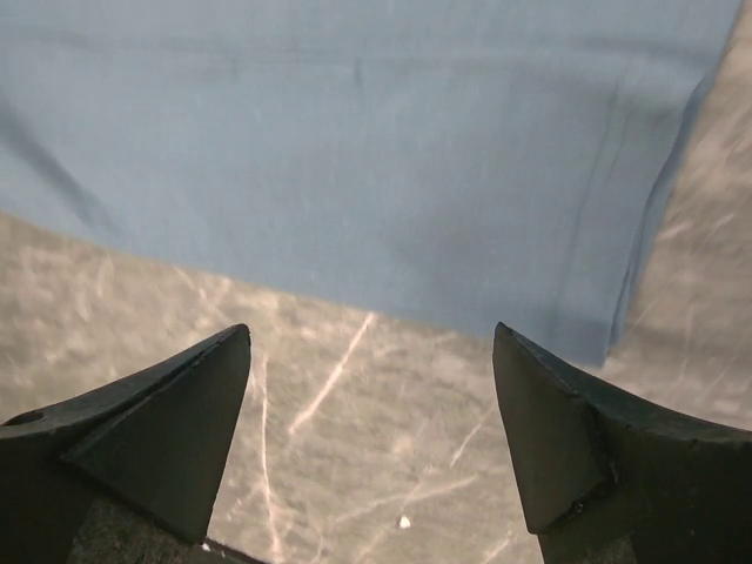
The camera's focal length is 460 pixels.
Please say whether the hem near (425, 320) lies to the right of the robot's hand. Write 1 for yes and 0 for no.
1
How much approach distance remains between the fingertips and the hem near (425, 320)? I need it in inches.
Approximately 1.9 inches.
